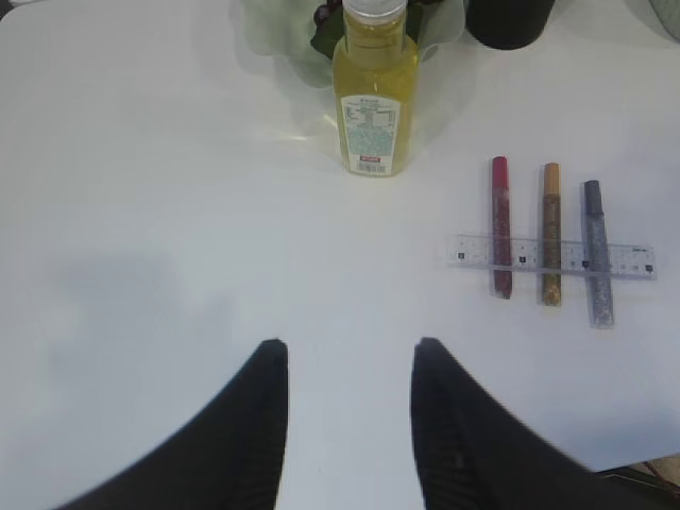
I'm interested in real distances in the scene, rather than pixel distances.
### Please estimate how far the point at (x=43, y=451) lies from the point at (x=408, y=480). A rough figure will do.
About 29 centimetres.

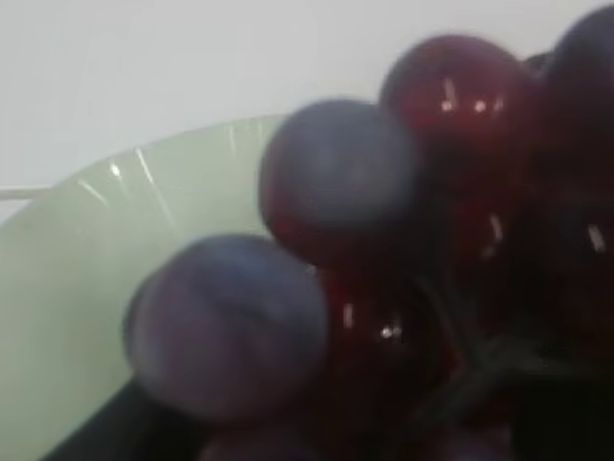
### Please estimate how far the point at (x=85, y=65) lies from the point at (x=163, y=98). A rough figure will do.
About 4 centimetres.

